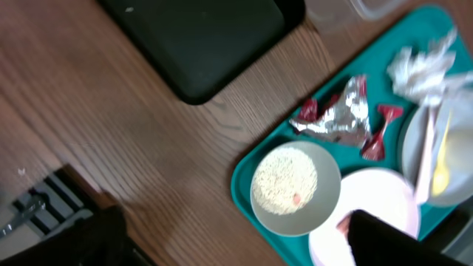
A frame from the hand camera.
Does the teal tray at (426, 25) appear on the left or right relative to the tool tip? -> right
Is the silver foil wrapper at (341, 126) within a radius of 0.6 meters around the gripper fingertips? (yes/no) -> Yes
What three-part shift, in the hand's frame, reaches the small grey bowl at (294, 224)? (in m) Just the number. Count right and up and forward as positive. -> (0.077, -0.177, 0.162)
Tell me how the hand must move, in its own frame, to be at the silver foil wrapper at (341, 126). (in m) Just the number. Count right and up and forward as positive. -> (0.138, -0.059, 0.219)
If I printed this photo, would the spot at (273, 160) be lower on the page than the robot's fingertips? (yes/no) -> No
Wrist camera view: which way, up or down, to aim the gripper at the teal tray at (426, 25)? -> up
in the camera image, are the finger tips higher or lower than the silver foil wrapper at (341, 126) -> Lower
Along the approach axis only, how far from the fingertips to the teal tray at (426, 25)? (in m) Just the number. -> 0.325
